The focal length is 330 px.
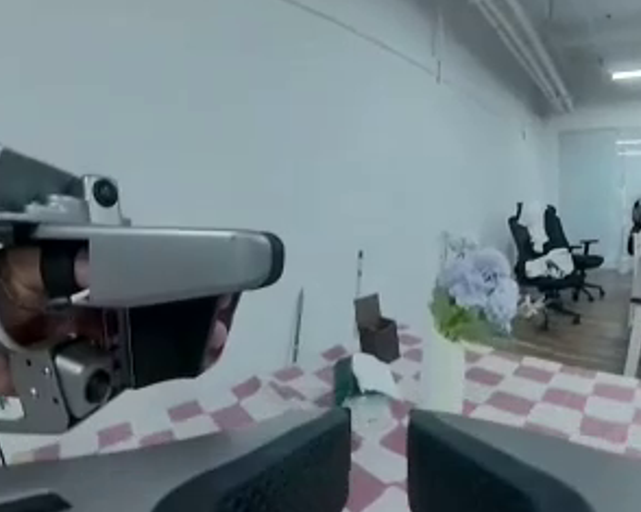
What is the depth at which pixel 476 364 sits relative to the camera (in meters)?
0.684

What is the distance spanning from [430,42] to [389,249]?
155.7 centimetres

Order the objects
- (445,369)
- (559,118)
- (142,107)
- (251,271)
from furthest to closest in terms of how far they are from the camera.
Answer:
(559,118) → (142,107) → (445,369) → (251,271)

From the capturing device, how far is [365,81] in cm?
163.5

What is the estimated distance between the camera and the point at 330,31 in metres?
1.457

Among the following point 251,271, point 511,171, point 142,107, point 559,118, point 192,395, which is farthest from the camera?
point 559,118

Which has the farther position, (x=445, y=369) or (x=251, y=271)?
(x=445, y=369)

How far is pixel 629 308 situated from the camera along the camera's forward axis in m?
2.266

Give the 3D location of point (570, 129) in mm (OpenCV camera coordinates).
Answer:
(3716, -1933, 3839)

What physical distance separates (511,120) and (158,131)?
3.460 metres

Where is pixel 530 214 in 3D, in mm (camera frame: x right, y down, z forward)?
(1910, -373, 2584)

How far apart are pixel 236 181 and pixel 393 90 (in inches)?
45.49

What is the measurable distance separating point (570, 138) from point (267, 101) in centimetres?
485.3

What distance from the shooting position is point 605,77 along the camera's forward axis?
3268 millimetres

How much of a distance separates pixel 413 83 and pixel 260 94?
1.144m

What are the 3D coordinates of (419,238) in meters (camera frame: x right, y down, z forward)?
(0.641, -0.112, 2.058)

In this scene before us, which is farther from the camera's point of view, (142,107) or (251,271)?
(142,107)

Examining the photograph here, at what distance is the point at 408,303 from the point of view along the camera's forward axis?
2034 mm

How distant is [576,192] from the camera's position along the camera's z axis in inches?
152.98

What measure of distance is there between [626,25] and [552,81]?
4.638ft

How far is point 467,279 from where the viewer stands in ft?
1.266

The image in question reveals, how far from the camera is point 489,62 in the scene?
2649mm
